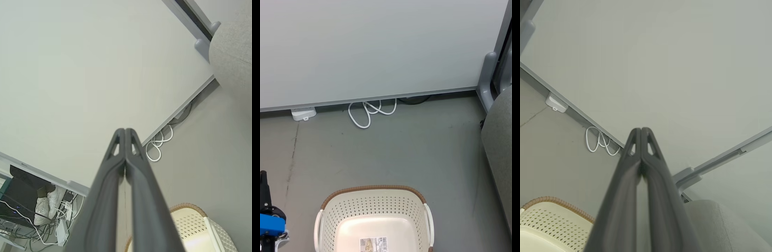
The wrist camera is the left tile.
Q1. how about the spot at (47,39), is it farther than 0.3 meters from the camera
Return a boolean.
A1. True

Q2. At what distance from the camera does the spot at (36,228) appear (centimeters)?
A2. Approx. 156.8 centimeters.

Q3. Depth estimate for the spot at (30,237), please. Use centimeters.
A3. Approx. 165.8 centimeters.

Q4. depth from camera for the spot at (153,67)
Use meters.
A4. Approx. 0.684 meters.

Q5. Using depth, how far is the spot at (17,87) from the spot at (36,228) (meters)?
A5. Approx. 1.474 meters.

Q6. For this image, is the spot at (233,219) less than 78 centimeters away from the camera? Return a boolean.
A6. True

